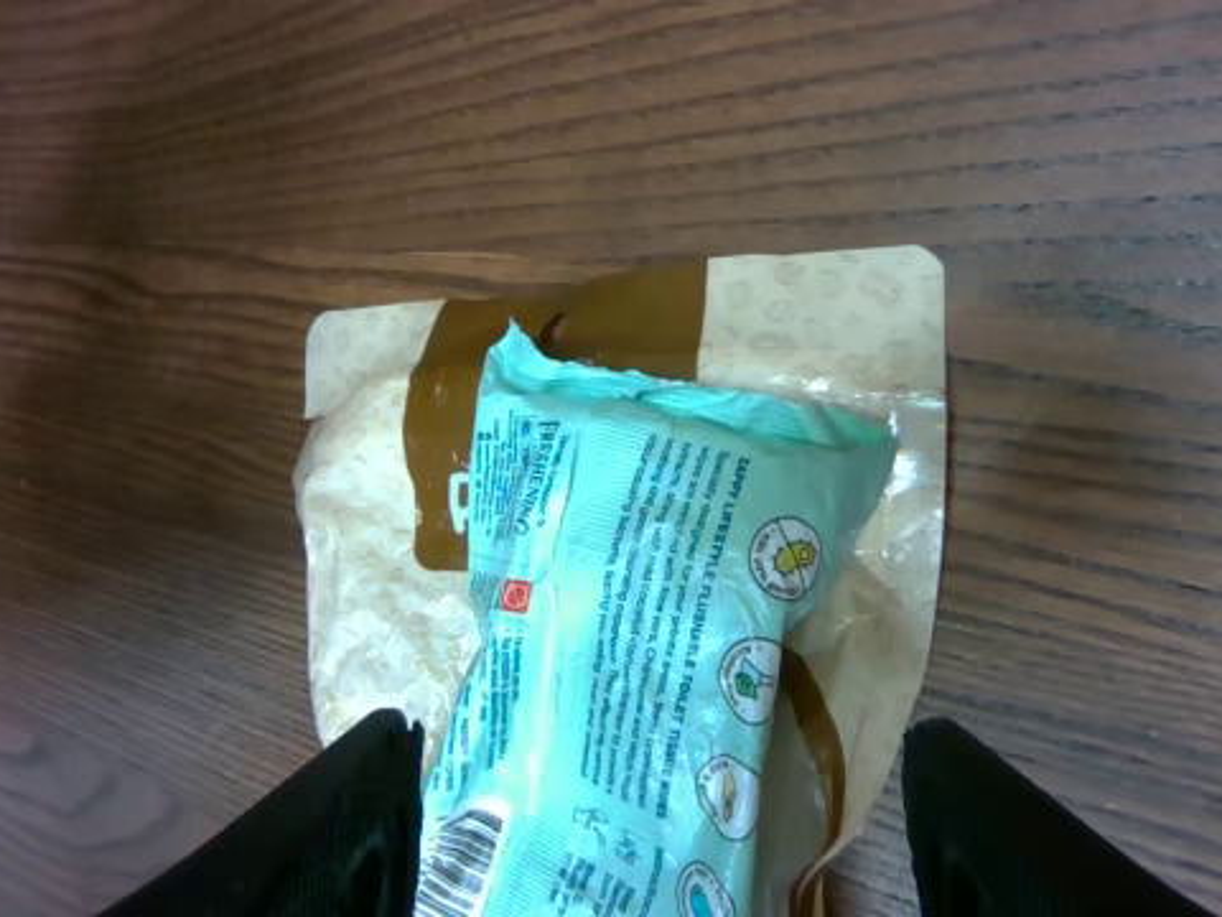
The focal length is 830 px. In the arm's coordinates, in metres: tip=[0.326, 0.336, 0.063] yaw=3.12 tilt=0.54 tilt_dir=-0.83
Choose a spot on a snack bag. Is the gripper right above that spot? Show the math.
Snack bag: pixel (673, 505)
Going straight down, the gripper lands at: (762, 682)
Offset right in the picture ≈ -0.015 m
Offset up in the picture ≈ 0.025 m
Picture right, in the arm's axes = (cos(yaw), sin(yaw)) = (cos(3.12), sin(3.12)) = (-1.000, 0.022)
Picture up, in the arm's axes = (-sin(yaw), cos(yaw)) = (-0.022, -1.000)
Move = offset right × picture right + offset up × picture up = -0.015 × (-1.000, 0.022) + 0.025 × (-0.022, -1.000) = (0.014, -0.025) m
Goal = tip + move = (0.326, 0.336) + (0.014, -0.025) = (0.340, 0.311) m
Length of the move = √(0.014² + (-0.025)²) = 0.029 m
Lined up (within 0.02 m)? 0.029 ≥ 0.02, so no
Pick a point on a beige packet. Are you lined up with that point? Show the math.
Beige packet: pixel (803, 327)
Going straight down, the gripper lands at: (762, 682)
Offset right in the picture ≈ -0.004 m
Offset up in the picture ≈ 0.056 m
Picture right, in the arm's axes = (cos(yaw), sin(yaw)) = (cos(3.12), sin(3.12)) = (-1.000, 0.022)
Picture up, in the arm's axes = (-sin(yaw), cos(yaw)) = (-0.022, -1.000)
Move = offset right × picture right + offset up × picture up = -0.004 × (-1.000, 0.022) + 0.056 × (-0.022, -1.000) = (0.003, -0.056) m
Goal = tip + move = (0.326, 0.336) + (0.003, -0.056) = (0.329, 0.280) m
Length of the move = √(0.003² + (-0.056)²) = 0.056 m
Lined up (within 0.02 m)? 0.056 ≥ 0.02, so no
